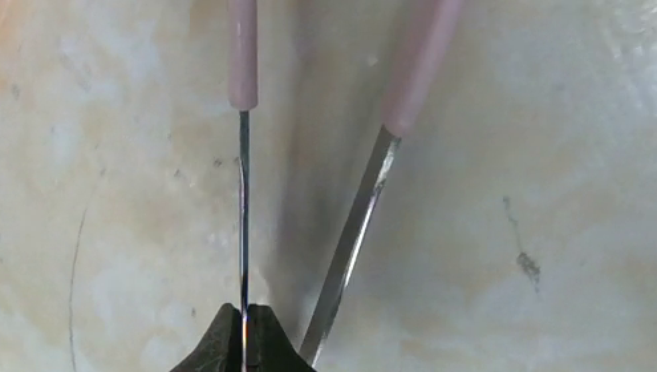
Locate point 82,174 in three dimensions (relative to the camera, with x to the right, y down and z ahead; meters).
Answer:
(-0.071, -0.003, 0.159)

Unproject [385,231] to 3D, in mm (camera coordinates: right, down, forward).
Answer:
(14, 12, 145)

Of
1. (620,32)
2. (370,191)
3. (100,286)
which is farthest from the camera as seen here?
(100,286)

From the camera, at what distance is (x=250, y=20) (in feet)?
0.445

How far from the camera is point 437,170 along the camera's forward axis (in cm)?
13.7

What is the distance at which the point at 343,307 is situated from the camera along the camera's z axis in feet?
0.505

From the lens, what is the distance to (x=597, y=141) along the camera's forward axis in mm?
128

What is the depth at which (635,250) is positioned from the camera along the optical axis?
133mm

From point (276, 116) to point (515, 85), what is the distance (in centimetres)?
5.4

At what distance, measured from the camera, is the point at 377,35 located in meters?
0.131

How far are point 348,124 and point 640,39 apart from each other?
60 millimetres

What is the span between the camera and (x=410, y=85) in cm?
13.3

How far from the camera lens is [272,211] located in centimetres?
15.0

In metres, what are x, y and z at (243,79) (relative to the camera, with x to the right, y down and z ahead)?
(-0.021, -0.026, 0.140)

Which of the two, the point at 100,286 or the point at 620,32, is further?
the point at 100,286

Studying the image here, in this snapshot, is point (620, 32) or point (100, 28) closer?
point (620, 32)

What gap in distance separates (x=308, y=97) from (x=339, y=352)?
0.071 metres

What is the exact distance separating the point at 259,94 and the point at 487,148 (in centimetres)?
5.4

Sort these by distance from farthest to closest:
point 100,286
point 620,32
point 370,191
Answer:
point 100,286, point 370,191, point 620,32

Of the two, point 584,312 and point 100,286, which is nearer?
point 584,312

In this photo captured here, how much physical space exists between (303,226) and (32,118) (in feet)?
0.274

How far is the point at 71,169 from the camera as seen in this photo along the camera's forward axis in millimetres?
160

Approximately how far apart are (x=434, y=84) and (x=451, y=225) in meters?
0.033
